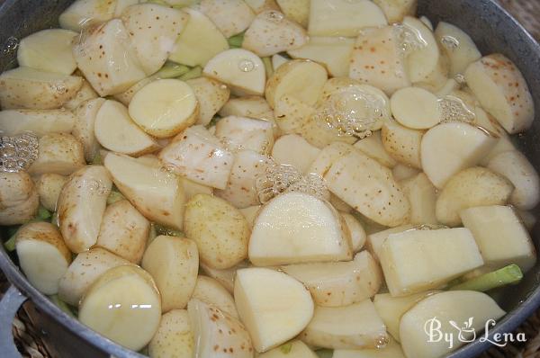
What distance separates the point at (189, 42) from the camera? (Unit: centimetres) Approximately 52.3 cm.
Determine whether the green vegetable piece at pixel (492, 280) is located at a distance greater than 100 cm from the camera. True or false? False.
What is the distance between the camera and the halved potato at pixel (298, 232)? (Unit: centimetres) Roughly 45.1 cm.
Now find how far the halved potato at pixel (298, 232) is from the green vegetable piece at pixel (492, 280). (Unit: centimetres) Estimated: 9.9 cm.
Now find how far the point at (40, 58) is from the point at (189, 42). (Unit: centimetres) About 8.4 cm, straight-line.
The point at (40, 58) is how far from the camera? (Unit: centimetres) About 50.5 cm from the camera.
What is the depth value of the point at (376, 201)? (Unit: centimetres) Approximately 46.7 cm.
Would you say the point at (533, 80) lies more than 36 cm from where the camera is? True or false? True.
